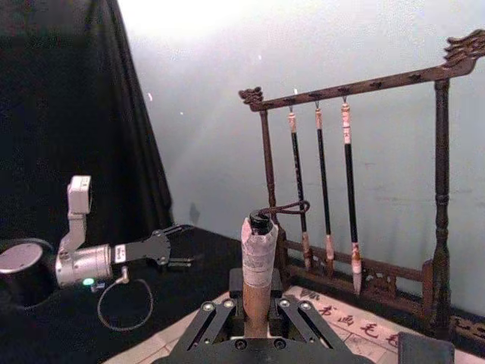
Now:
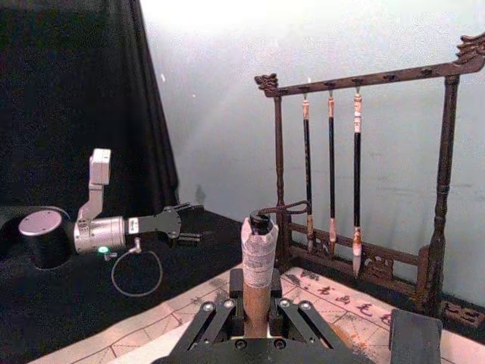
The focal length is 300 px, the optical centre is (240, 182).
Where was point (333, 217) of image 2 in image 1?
[328, 233]
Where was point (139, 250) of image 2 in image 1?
[126, 280]
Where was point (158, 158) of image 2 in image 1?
[149, 178]
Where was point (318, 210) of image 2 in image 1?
[313, 226]
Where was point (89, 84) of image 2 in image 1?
[75, 108]
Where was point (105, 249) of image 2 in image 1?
[91, 281]
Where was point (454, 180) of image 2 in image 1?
[453, 187]
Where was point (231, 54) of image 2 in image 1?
[216, 70]
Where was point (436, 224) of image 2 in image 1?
[438, 236]
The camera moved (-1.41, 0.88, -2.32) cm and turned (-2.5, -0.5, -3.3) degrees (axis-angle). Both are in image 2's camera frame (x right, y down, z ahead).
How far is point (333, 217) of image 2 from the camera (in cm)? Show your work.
Match in image 1: (328, 233)
Lens distortion: small
Corrected for the turn = (328, 233) rotated by (2.5, 0.5, 3.3) degrees = (328, 225)
Shift in y = 225 - 217 = 8 px, too small to triangulate
Depth by eye: about 46.2 cm
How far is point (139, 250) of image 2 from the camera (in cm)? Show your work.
Match in image 1: (126, 280)
Lens distortion: small
Corrected for the turn = (126, 280) rotated by (2.5, 0.5, 3.3) degrees = (125, 259)
Shift in x = 125 - 139 = -14 px
Pixels from centre = 125 - 240 = -115 px
Depth = (focal length * move right - pixels from centre * move ahead) / shift = (300 * (-1.41) - (-115) * (-2.32)) / (-14) = (-423 - 266.8) / (-14) = -689.8 / (-14) = 49.3 cm
